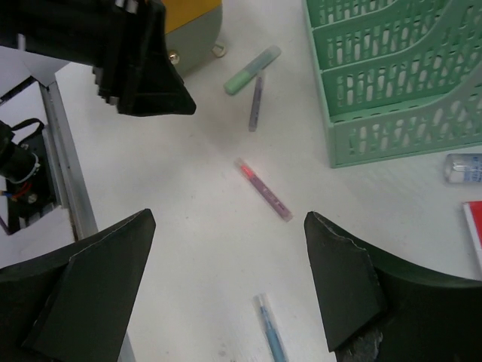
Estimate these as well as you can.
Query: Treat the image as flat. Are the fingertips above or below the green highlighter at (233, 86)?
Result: below
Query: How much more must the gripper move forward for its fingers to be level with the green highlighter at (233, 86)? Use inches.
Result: approximately 14.0 in
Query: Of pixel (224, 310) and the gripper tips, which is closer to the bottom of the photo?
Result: pixel (224, 310)
